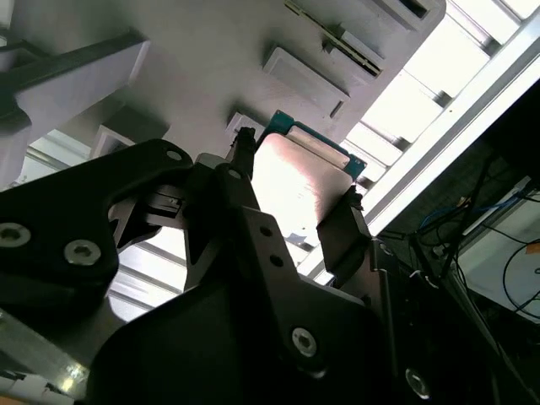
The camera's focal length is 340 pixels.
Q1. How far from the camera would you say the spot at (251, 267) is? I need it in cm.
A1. 7.5 centimeters

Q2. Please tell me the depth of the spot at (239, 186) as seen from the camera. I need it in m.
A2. 0.103 meters

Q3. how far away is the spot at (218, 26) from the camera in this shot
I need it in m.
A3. 0.201 meters

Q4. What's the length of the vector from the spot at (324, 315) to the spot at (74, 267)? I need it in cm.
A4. 5.3 centimeters

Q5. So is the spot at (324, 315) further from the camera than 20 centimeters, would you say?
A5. No

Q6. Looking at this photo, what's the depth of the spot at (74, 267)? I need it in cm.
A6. 6.1 centimeters

